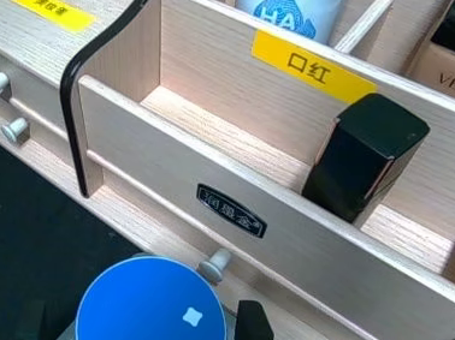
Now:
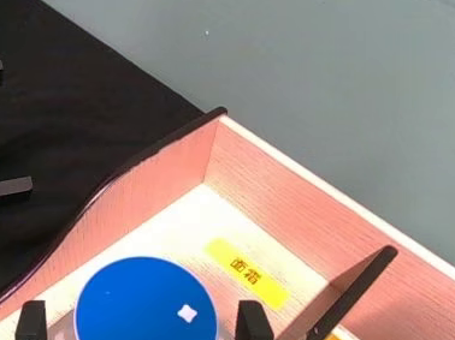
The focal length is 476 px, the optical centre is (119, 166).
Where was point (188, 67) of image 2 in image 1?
out of view
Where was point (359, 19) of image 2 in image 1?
out of view
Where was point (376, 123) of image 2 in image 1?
out of view
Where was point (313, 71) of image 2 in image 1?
out of view
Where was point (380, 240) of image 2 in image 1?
out of view
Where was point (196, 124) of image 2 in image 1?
out of view
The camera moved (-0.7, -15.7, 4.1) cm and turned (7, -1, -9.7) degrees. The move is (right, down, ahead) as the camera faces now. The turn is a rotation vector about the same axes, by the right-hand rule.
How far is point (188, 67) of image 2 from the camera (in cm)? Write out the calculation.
Match in image 1: out of view, so can't triangulate
Depth ≈ 48.1 cm
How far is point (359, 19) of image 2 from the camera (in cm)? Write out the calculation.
Match in image 1: out of view, so can't triangulate
Depth ≈ 32.8 cm
